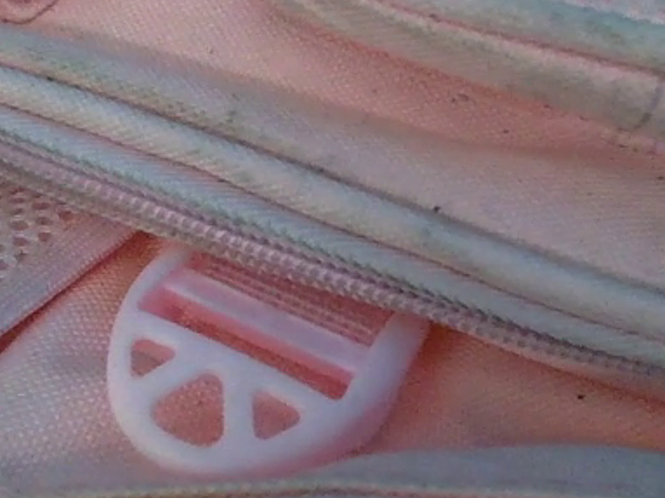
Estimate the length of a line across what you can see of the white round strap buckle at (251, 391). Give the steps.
Real span ~ 2.5 cm
Edges: (226, 475), (285, 280)
Span in pixels = sqrt((285 - 226)**2 + (475 - 280)**2) = 204 px
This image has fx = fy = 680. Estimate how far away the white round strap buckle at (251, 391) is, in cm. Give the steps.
Distance from the camera = focal length * real span / span in pixels = 680 * 2.5 / 204 = 8.3 cm
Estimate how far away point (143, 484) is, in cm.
7.8
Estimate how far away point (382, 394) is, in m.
0.086
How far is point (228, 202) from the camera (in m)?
0.089
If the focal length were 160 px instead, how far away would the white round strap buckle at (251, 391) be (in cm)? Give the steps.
Distance from the camera = focal length * real span / span in pixels = 160 * 2.5 / 204 = 2.0 cm
